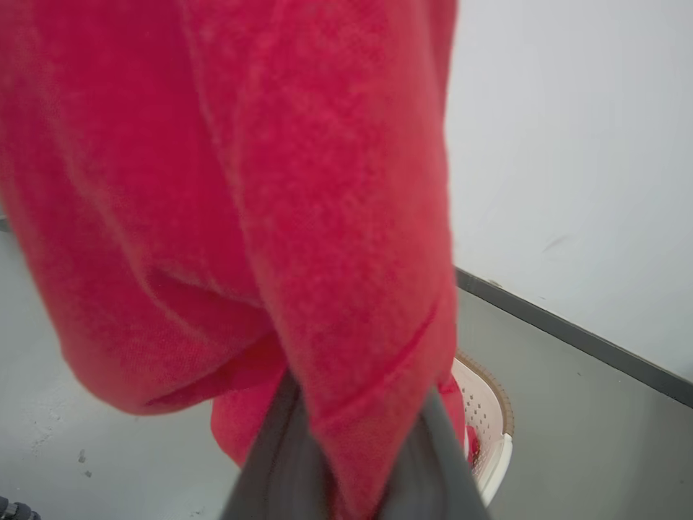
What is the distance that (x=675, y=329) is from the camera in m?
0.470

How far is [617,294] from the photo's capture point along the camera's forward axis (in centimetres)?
50.2

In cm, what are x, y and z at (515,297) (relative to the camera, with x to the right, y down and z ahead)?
(29.7, 6.5, 63.0)

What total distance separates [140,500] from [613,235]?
2.326 ft

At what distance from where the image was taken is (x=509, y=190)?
0.539m

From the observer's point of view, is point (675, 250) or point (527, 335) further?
point (527, 335)

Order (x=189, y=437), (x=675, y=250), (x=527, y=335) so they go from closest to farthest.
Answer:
(x=675, y=250) → (x=189, y=437) → (x=527, y=335)

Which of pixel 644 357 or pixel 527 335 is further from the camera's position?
pixel 527 335

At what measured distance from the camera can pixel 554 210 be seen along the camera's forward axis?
0.507 metres

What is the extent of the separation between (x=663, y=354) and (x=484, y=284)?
0.269 m

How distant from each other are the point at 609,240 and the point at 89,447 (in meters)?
0.780

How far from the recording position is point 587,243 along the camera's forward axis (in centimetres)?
49.7

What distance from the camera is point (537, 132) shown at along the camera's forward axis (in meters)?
0.471

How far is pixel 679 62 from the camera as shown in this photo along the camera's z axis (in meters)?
0.343

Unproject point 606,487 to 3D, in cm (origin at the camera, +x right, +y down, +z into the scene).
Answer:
(35.8, 31.3, 48.3)

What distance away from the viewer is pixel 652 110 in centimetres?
37.8

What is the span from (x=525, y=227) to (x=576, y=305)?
14.5cm

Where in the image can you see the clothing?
(236, 180)
